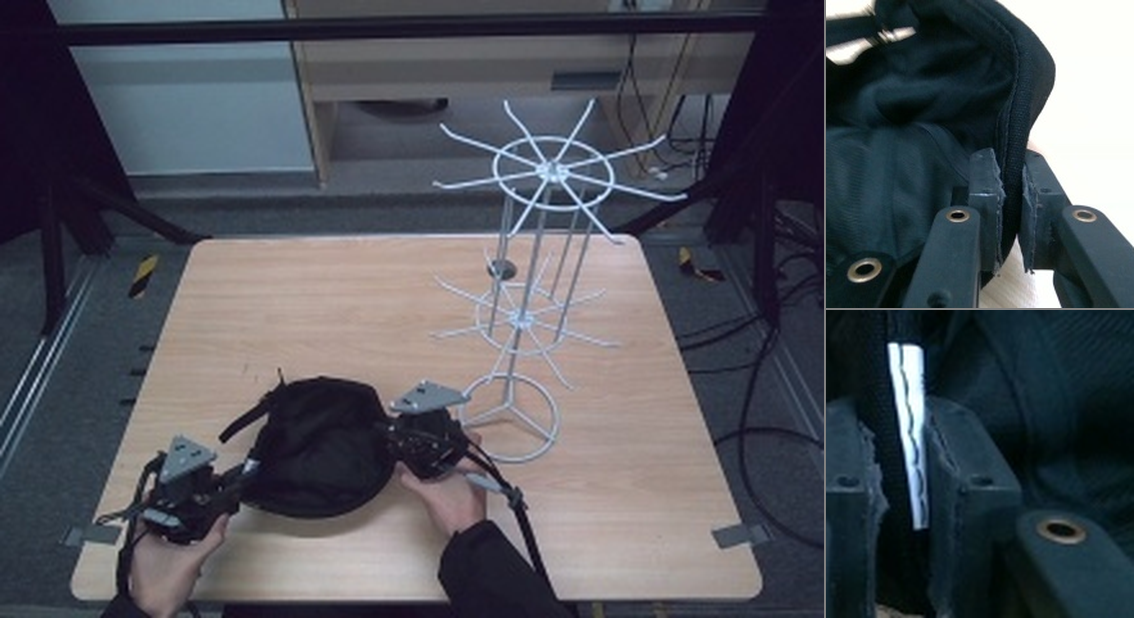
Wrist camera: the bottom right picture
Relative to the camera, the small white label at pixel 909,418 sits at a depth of 9.0 cm.
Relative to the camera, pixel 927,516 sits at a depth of 9.0 cm.
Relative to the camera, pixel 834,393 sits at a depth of 11.7 cm.
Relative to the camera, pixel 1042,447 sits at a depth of 13.7 cm.
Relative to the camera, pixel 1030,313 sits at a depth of 14.1 cm.
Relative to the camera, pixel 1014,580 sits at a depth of 7.7 cm.
